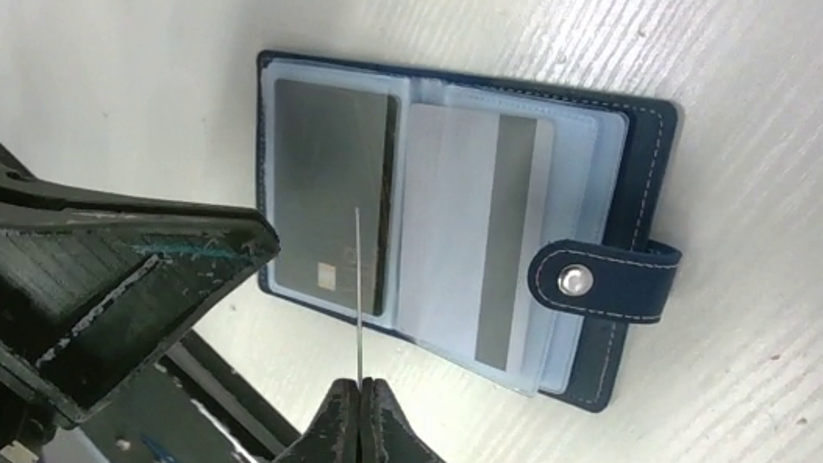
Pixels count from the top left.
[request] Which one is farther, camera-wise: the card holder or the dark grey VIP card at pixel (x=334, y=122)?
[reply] dark grey VIP card
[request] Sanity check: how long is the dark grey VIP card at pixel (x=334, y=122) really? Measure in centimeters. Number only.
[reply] 8.4
